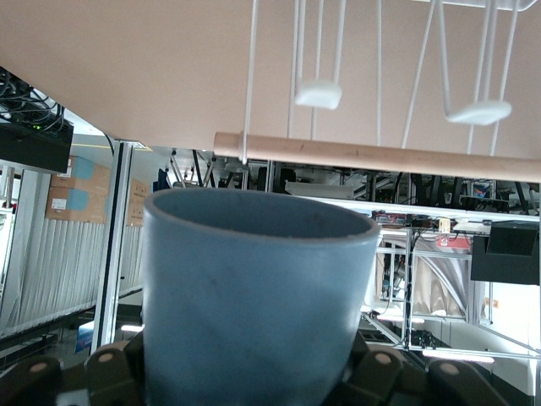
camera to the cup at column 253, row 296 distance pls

7.6 cm

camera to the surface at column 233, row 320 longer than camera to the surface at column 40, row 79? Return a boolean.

false

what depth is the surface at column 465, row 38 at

34.3 cm

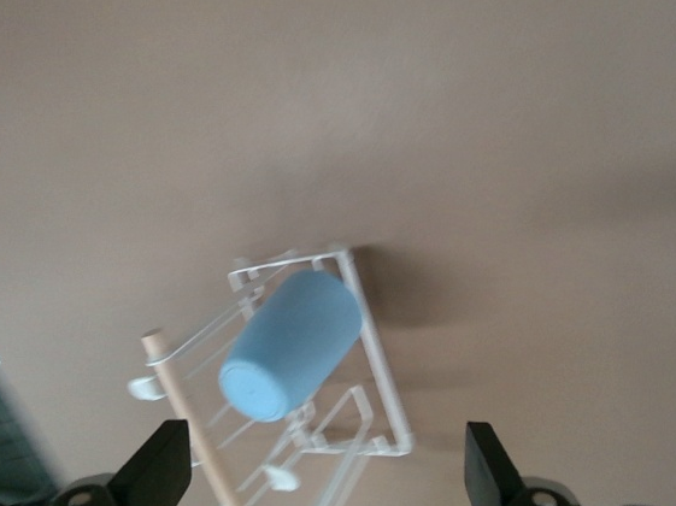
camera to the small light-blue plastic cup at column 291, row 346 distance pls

31.1 cm

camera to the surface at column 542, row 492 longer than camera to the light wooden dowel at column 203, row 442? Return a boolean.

false

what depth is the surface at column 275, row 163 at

42.4 cm

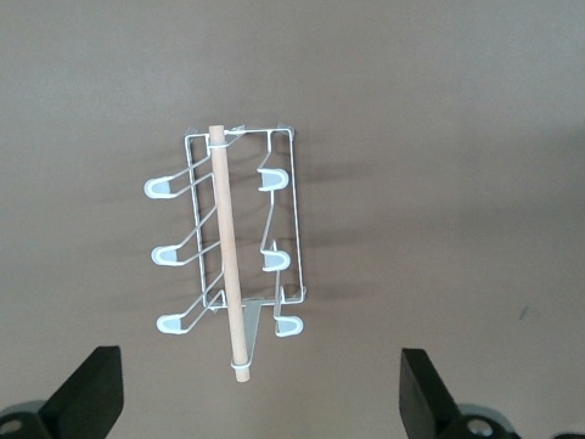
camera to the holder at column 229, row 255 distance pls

43.8 cm

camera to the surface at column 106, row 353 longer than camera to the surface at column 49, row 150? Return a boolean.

false

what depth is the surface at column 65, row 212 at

61.1 cm

